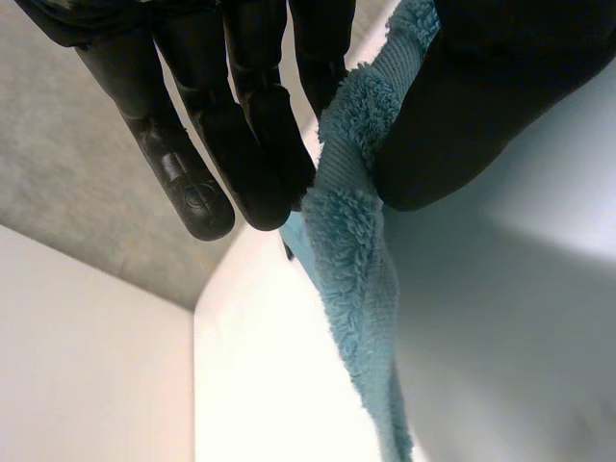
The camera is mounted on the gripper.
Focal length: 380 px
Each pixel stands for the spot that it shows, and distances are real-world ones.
Query: I'm wondering how far pixel (72, 59) is from pixel (500, 214).
Result: Just about 23.2 in.
Query: I'm wondering how far pixel (167, 276) is from pixel (591, 409).
Result: Just about 24.6 in.
Query: I'm wondering how far pixel (15, 157) is from pixel (464, 243).
Result: Just about 24.3 in.
